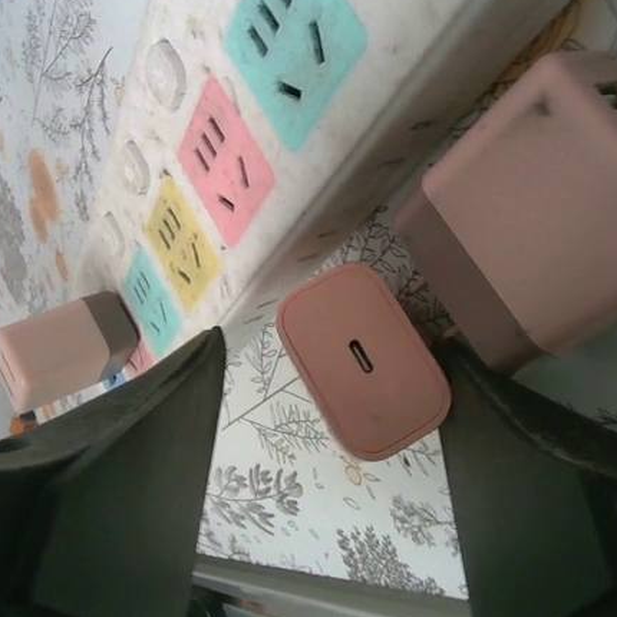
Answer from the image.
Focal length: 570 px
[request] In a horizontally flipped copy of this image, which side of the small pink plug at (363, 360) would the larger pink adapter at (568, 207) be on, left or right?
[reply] left
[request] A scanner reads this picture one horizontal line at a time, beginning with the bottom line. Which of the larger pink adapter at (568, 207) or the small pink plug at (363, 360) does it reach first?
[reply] the small pink plug
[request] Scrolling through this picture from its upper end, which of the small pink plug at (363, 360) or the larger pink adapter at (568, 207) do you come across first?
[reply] the larger pink adapter
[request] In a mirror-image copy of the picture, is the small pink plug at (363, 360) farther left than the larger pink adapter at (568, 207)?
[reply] no
